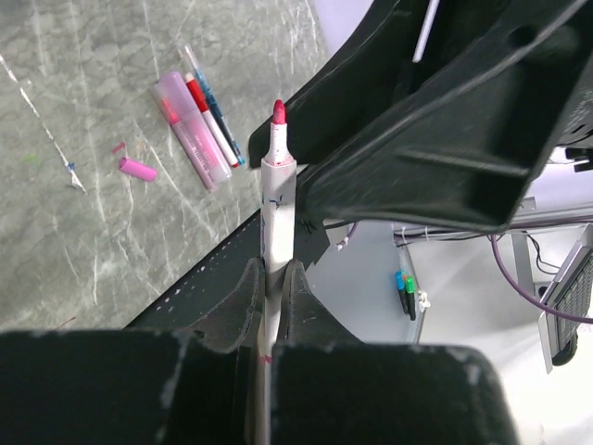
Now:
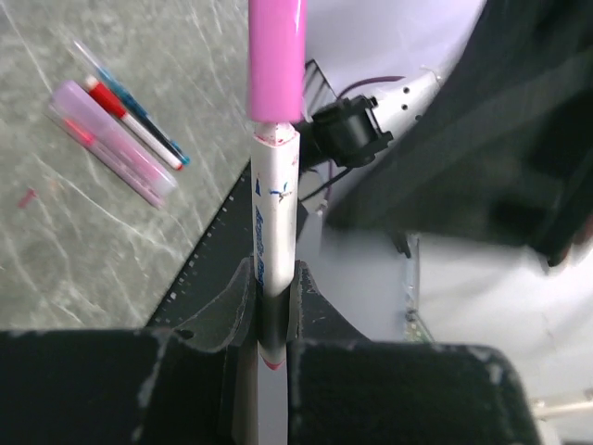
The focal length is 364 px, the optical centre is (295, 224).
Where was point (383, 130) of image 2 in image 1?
hidden
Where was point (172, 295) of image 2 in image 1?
[202, 268]
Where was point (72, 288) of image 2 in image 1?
[129, 230]
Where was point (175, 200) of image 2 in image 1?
[224, 191]
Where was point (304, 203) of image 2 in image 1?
[326, 232]
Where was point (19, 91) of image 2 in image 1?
[137, 69]
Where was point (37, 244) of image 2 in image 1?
[115, 185]
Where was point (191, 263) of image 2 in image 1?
[223, 247]
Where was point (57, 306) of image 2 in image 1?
[115, 239]
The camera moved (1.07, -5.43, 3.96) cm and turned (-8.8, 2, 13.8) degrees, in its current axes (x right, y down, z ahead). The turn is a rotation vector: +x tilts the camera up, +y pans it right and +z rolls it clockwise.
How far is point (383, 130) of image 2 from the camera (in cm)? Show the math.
Match in image 1: hidden, so can't triangulate
Estimated depth ~ 45.8 cm
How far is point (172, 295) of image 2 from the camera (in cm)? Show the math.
Match in image 1: (202, 268)
Lens distortion: small
Without the rotation = (202, 268) rotated by (8.8, -2, -13.8) degrees = (196, 235)
Shift in y = 235 - 295 = -60 px
Pixels from centre = 235 - 224 = 11 px
Depth = (focal length * move down - pixels from centre * move ahead) / shift = (364 * (-5.43) - 11 * 3.96) / (-60) = (-1976.52 - 43.56) / (-60) = -2020.08 / (-60) = 33.7 cm
